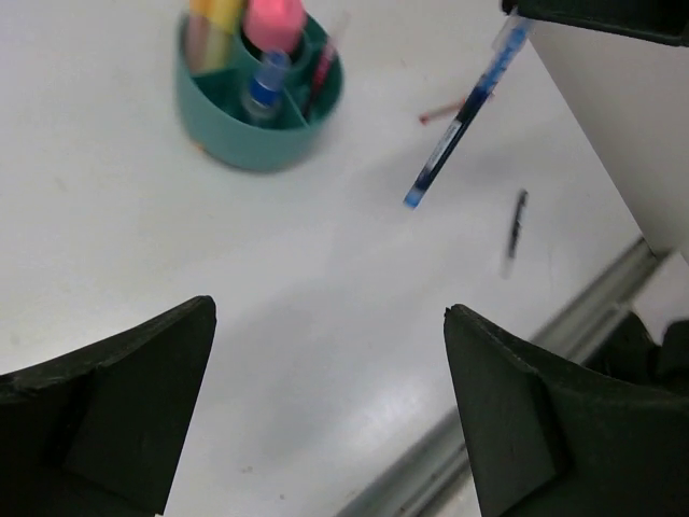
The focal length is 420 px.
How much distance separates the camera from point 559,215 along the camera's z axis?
0.624 m

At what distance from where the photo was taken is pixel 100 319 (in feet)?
1.149

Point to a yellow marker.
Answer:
(221, 14)

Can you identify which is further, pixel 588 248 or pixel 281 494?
pixel 588 248

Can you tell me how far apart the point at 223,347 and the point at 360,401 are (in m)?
0.146

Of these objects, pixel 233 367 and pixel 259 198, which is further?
pixel 259 198

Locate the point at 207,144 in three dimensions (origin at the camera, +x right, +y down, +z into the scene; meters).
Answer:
(-0.129, -0.110, 0.395)

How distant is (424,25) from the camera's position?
0.611m

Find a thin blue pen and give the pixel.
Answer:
(458,120)

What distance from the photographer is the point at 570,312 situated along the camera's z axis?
0.587 meters

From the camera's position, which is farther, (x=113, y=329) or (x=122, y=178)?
(x=122, y=178)

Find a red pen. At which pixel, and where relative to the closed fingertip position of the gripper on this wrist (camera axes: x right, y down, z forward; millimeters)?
(320,70), offset (-17, -201, 255)

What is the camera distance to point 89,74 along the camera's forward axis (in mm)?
398

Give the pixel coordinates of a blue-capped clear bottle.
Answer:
(264, 88)

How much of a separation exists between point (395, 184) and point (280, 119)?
18.6cm

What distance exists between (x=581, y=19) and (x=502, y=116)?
1.468 feet

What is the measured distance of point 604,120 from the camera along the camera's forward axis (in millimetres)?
715

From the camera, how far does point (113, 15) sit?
16.61 inches

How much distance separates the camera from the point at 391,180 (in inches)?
20.15

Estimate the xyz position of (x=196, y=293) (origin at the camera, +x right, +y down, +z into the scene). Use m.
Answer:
(-0.136, 0.028, 0.386)

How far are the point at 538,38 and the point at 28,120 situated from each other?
0.771 metres
